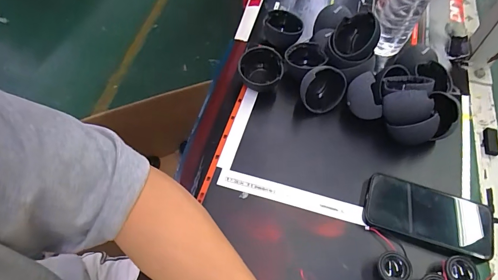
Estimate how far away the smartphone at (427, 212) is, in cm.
39.2
